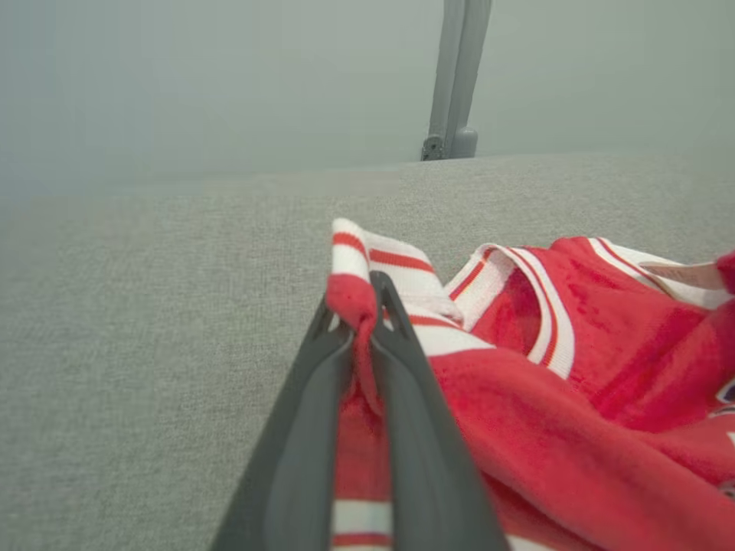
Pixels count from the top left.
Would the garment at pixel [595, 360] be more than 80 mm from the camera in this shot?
yes
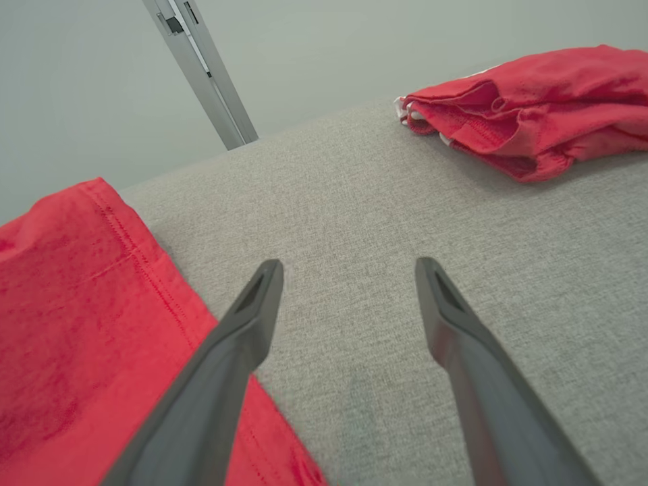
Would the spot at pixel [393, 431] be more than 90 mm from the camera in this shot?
yes
